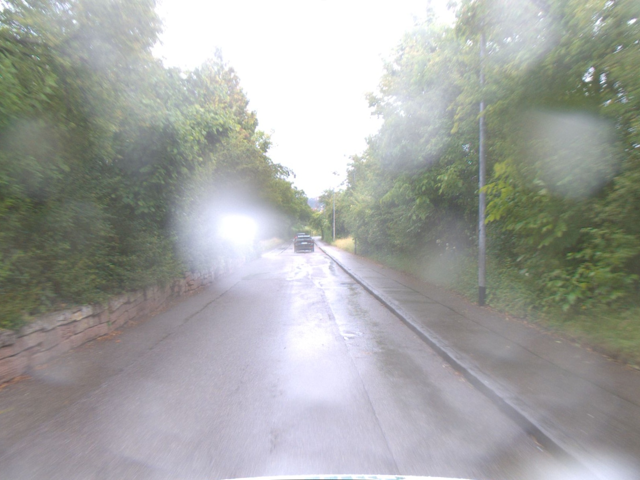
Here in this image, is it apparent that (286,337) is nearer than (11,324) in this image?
No

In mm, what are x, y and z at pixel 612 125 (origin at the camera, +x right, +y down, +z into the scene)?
(3679, -1369, 8103)

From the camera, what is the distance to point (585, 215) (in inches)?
352

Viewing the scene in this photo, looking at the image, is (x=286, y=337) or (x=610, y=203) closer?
(x=610, y=203)

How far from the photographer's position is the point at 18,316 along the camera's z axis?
7.07 m

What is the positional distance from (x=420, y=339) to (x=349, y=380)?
3044 mm

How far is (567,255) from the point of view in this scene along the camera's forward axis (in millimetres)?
10716

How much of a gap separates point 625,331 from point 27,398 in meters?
6.36

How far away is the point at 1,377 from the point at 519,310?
7.76 m

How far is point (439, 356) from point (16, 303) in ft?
17.2

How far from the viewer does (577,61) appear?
868 cm

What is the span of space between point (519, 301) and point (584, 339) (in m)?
2.63

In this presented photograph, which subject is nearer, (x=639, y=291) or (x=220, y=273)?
(x=639, y=291)

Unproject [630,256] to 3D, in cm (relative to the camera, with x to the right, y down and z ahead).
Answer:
(366, 18, 760)

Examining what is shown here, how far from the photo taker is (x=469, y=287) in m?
14.0

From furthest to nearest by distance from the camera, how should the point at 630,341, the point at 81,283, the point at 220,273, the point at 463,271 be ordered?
the point at 220,273, the point at 463,271, the point at 81,283, the point at 630,341

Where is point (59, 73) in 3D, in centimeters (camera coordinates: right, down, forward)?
(-305, -186, 756)

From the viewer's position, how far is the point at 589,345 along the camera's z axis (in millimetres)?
8066

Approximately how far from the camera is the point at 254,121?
26.7 m

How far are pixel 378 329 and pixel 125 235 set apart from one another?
4.65m

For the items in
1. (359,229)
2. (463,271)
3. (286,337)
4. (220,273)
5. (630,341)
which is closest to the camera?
(630,341)

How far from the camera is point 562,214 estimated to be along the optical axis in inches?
392

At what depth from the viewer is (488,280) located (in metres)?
12.5
